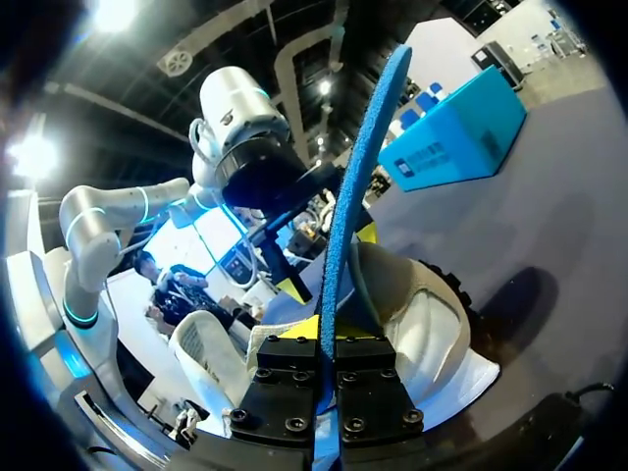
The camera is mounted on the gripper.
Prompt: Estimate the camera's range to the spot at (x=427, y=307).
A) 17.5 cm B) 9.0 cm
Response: B

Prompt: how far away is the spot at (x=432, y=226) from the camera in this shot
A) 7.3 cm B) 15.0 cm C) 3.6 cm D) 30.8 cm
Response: D

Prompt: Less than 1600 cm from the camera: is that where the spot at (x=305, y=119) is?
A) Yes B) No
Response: A

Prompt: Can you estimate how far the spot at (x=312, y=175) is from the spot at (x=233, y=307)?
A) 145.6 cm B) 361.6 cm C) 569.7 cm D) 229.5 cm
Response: B

